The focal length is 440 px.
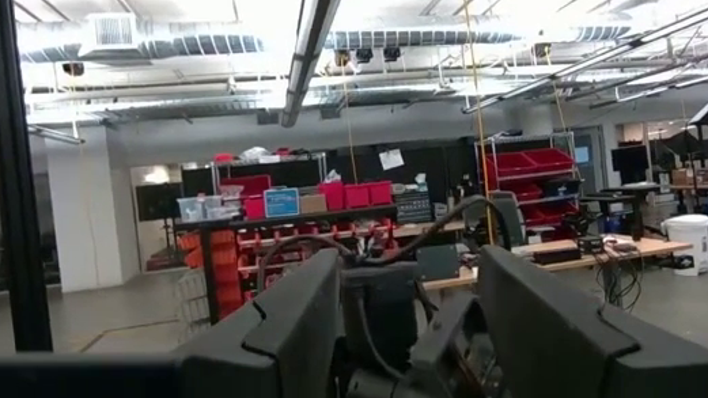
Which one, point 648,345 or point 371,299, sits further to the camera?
point 371,299

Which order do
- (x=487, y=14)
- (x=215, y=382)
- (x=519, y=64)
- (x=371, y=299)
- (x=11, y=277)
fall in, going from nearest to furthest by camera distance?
(x=215, y=382) < (x=371, y=299) < (x=11, y=277) < (x=487, y=14) < (x=519, y=64)

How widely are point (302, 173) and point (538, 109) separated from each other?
3.158m

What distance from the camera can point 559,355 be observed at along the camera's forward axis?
6.9 centimetres

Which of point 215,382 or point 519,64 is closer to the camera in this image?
point 215,382

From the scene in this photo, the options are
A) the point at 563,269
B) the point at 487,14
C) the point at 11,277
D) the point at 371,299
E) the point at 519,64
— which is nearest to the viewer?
the point at 371,299

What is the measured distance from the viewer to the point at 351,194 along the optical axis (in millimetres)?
2477

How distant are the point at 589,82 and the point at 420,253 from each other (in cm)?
412.6

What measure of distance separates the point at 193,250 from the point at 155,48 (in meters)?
1.977

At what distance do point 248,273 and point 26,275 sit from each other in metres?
1.845

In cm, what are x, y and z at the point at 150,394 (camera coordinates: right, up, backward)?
(-1.6, -1.6, -3.6)

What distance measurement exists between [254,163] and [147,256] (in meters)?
2.000

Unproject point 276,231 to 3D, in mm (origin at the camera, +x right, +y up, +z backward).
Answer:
(-424, -178, -2426)

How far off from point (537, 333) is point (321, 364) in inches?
1.57

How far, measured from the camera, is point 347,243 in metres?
2.449

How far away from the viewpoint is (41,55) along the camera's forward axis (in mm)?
3620

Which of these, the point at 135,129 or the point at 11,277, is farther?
the point at 135,129

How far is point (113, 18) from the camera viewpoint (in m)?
3.563

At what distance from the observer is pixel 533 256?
268.6 cm

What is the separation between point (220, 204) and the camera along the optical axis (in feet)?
9.307

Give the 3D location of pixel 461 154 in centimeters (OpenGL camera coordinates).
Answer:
(130.7, 54.6, -527.1)

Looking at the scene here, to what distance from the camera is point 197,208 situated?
282.8 centimetres

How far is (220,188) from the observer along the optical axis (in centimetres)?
434.8
